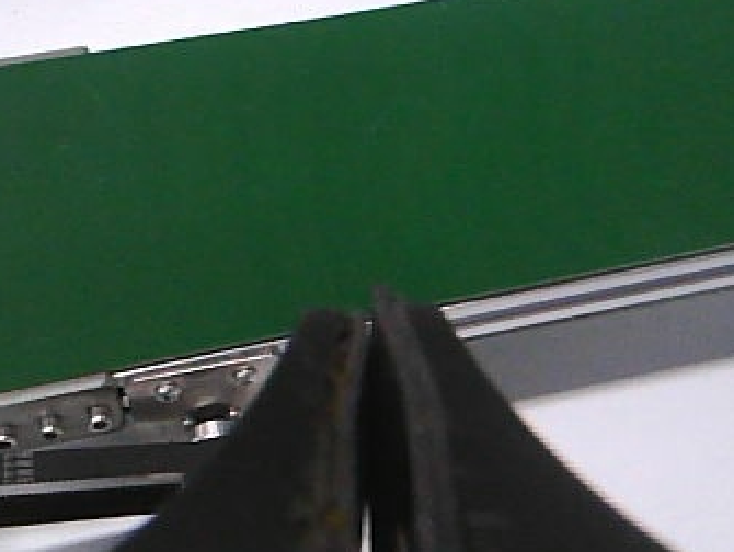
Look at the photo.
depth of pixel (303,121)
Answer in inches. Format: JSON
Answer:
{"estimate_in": 15.8}
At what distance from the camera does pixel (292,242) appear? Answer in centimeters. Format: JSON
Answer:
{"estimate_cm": 36.9}
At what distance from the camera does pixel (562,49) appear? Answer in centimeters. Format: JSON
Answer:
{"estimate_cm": 42.1}
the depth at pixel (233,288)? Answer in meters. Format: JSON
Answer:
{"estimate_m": 0.358}
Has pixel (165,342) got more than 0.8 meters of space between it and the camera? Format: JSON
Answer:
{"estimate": false}
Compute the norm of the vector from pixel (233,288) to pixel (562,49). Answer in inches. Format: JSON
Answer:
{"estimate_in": 6.6}
